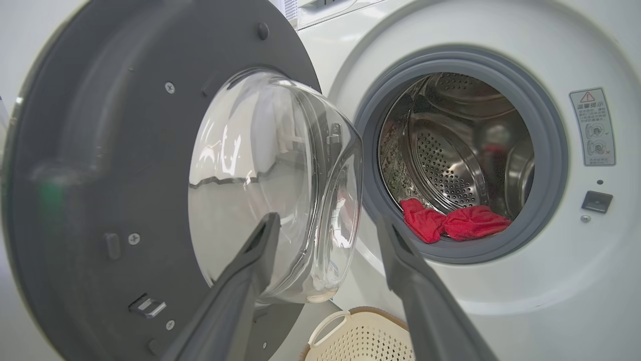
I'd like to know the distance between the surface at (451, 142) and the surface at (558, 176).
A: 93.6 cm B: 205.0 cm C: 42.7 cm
C
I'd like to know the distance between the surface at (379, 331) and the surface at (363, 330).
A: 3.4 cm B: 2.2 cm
A
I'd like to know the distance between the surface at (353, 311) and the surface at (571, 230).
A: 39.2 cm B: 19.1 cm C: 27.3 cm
A
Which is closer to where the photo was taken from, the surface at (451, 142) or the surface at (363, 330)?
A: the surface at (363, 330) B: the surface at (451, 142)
A
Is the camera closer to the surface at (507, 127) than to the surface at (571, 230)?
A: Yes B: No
B
